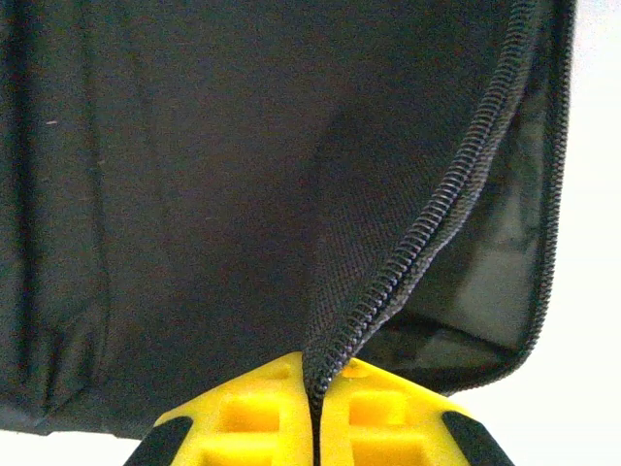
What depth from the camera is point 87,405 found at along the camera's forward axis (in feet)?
0.646

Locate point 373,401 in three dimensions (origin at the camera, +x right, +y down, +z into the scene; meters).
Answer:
(0.012, 0.032, 0.071)

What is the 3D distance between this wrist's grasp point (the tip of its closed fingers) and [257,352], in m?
0.101

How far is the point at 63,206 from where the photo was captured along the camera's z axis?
0.639 ft

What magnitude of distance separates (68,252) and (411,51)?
19.3 centimetres

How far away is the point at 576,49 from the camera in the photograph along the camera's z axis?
167 millimetres

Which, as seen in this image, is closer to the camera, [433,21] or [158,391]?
[433,21]

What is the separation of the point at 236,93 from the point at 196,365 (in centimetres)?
13.5

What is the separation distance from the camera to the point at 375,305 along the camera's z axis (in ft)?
0.260

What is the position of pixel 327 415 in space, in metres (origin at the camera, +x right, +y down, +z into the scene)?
(0.003, 0.031, 0.064)

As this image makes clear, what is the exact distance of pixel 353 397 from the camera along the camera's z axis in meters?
0.071

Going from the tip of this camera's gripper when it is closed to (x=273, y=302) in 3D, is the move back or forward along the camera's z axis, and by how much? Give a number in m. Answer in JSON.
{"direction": "forward", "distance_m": 0.092}

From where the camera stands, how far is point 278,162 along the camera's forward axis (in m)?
0.180

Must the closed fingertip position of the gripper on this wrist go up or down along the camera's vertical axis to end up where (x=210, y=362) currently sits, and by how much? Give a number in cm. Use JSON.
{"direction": "down", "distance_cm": 3.1}

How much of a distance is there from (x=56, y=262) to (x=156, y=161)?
0.076 m

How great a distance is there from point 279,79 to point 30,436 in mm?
252

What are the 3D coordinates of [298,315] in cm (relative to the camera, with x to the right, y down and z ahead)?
(-0.6, 4.0, 18.3)

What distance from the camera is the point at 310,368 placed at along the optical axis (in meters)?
0.080

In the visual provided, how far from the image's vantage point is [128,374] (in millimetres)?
198

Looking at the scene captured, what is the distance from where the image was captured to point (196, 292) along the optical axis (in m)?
0.192

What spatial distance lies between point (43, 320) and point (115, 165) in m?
0.090

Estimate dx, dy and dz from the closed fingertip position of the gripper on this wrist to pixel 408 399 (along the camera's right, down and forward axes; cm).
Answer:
(1.6, -0.4, -2.4)

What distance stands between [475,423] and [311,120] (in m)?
0.144
